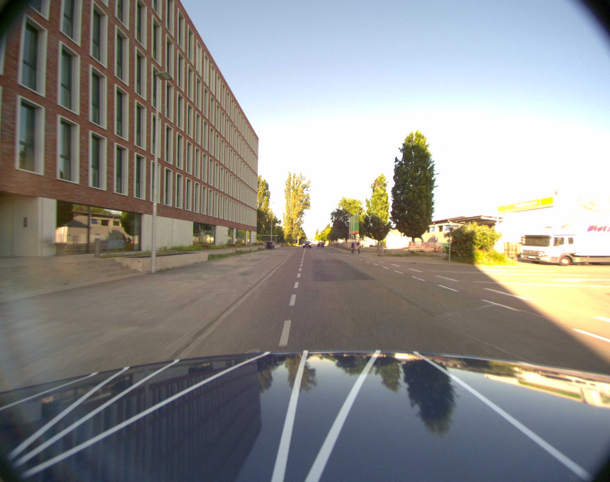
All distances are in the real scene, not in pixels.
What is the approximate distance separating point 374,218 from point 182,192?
28543 mm

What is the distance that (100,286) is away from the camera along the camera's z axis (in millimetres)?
7276

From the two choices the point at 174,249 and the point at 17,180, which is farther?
the point at 174,249

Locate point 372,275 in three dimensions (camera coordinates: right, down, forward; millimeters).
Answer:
(3257, 1579, 10535)

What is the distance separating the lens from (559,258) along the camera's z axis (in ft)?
55.2

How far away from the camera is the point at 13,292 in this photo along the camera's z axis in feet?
18.9

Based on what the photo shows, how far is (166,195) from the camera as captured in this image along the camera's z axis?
1722 centimetres

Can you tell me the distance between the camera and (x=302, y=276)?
1010 centimetres

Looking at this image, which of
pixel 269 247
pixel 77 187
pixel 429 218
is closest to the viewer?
pixel 77 187

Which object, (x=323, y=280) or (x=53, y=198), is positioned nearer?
(x=323, y=280)

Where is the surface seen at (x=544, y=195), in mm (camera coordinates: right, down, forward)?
(29615, -5927, 26659)

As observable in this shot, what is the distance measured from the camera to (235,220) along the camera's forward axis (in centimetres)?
3080

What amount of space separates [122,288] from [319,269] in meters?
8.62

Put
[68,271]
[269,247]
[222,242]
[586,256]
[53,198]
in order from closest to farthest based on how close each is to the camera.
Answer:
1. [68,271]
2. [53,198]
3. [586,256]
4. [222,242]
5. [269,247]

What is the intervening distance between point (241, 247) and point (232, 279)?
17.6m

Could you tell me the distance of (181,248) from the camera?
1595 centimetres

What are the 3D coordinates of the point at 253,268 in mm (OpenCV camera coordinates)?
(-3109, 1468, 12720)

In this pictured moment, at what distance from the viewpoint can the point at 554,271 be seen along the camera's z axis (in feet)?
50.8

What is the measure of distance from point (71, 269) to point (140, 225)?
7.77 metres

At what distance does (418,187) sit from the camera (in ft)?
78.4

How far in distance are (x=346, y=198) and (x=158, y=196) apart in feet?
141

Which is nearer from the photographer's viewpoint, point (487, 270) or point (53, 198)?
point (53, 198)

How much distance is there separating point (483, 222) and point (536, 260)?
834 inches
